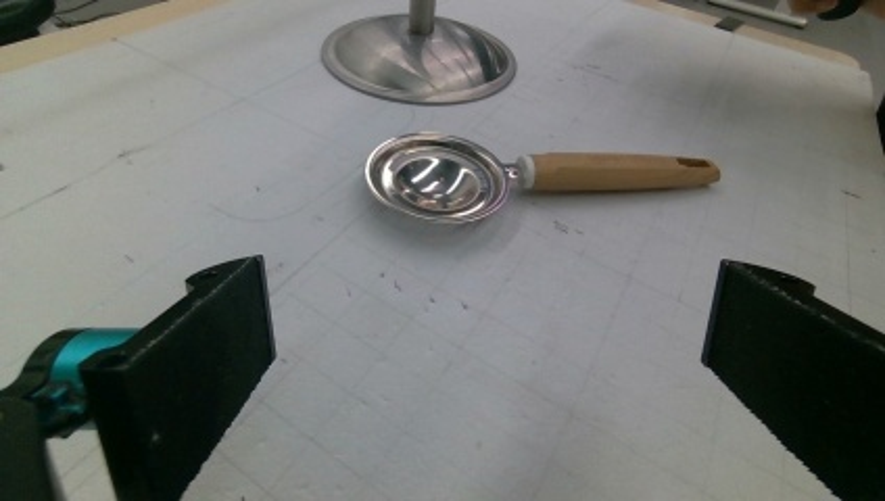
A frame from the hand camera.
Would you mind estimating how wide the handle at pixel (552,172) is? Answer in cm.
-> 1.8 centimeters
